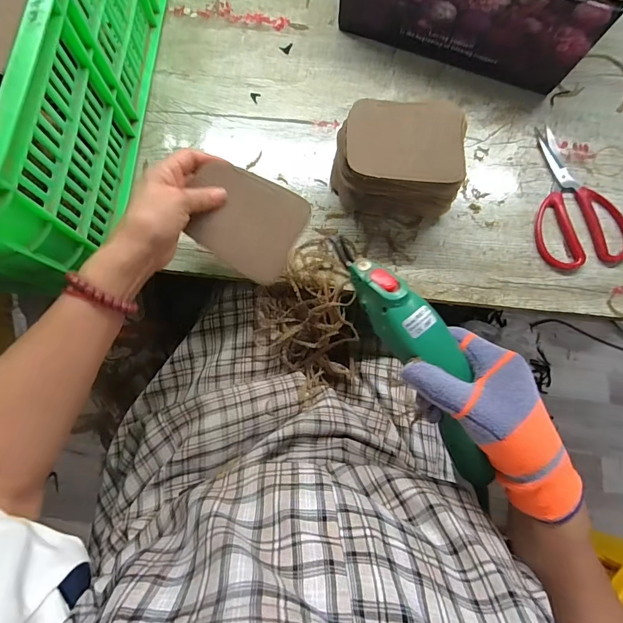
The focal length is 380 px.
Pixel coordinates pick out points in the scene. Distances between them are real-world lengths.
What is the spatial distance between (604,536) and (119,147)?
2.854 ft

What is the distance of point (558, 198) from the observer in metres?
0.472

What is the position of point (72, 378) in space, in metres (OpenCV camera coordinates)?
(-0.189, 0.052, 0.299)

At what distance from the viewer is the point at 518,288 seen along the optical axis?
0.453m

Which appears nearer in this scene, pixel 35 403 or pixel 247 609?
pixel 247 609

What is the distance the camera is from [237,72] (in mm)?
495

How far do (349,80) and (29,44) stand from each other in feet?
1.216

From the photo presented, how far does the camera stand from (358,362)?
0.521 metres

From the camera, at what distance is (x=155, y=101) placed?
1.579 ft

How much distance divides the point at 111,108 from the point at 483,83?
0.481 meters

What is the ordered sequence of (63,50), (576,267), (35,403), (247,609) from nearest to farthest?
(247,609) < (35,403) < (63,50) < (576,267)

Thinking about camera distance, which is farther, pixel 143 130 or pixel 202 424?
pixel 143 130

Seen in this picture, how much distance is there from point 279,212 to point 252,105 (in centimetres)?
20.8

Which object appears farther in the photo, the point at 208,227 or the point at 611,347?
the point at 611,347

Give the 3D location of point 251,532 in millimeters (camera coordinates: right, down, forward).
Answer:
(-36, 130, 230)

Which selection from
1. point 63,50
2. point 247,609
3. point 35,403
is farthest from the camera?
point 63,50

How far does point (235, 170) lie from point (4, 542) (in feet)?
1.057

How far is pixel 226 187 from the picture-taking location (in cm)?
36.8

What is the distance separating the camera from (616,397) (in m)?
0.999

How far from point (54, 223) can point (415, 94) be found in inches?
18.07

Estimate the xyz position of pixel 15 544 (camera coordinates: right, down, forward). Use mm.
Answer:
(-158, 124, 207)

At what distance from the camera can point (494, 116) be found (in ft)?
1.637

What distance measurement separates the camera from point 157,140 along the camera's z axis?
0.472 m
